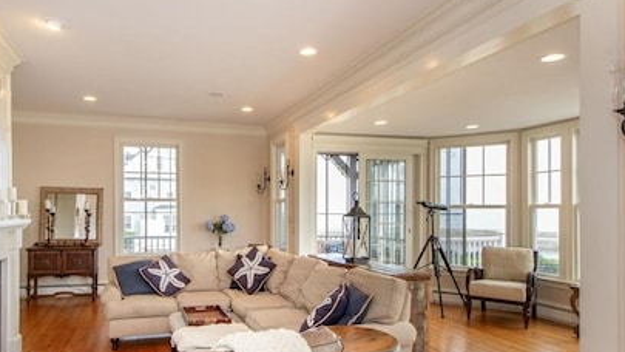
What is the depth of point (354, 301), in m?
3.188
